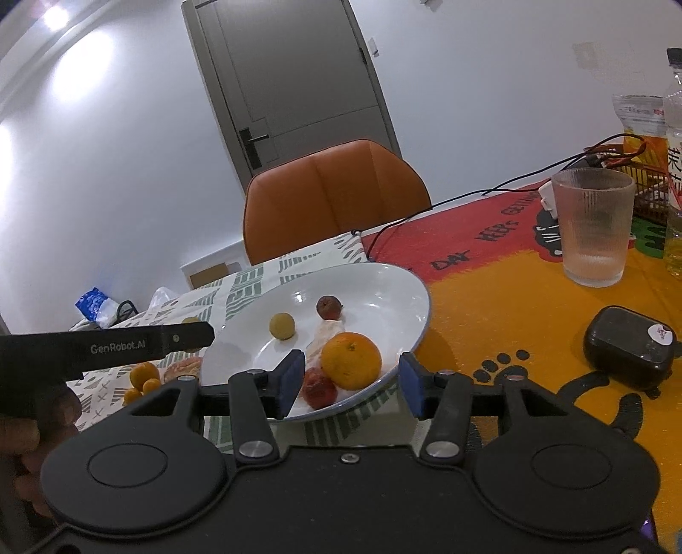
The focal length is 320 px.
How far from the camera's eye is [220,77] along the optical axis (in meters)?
1.349

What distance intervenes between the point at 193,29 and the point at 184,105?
0.488m

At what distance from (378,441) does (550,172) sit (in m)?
0.749

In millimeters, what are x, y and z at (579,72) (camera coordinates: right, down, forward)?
(441, -402, 389)

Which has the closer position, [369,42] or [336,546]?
[336,546]

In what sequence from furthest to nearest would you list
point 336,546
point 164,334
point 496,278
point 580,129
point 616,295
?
point 580,129, point 496,278, point 616,295, point 164,334, point 336,546

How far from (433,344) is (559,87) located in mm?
624

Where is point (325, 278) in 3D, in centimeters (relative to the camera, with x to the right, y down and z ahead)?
(-2.6, -0.3, 34.5)

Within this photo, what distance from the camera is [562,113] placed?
501 millimetres

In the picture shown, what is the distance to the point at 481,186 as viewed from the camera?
100.5cm

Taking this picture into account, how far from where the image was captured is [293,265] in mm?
499

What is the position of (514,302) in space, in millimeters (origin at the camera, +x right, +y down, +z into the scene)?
(152, 19, 266)

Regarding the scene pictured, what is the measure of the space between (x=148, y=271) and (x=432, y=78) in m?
1.827

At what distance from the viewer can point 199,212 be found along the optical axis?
1.617 meters

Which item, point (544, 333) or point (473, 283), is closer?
point (544, 333)

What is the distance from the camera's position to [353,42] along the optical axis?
1.388 meters

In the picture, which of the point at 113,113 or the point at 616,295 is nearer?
the point at 616,295

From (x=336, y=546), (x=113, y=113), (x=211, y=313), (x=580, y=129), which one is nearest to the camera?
(x=336, y=546)

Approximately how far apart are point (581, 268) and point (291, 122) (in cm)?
161.3

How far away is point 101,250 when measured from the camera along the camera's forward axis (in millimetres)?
1562

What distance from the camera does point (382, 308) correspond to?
0.290m

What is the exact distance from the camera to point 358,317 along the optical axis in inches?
11.81

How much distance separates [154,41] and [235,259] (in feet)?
4.764
